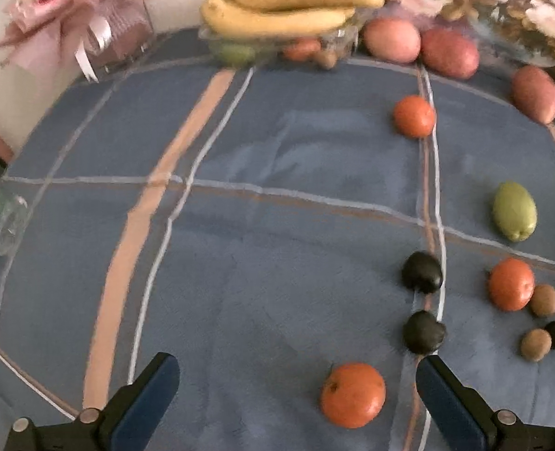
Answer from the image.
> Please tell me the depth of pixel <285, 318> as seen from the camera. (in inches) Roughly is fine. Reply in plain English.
The depth is 6 inches.
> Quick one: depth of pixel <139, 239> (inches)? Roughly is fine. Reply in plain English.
That's 8 inches.
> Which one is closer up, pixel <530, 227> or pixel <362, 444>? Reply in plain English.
The nearer one is pixel <362, 444>.
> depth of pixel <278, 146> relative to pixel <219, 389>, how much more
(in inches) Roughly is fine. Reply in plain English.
Pixel <278, 146> is farther by 3 inches.
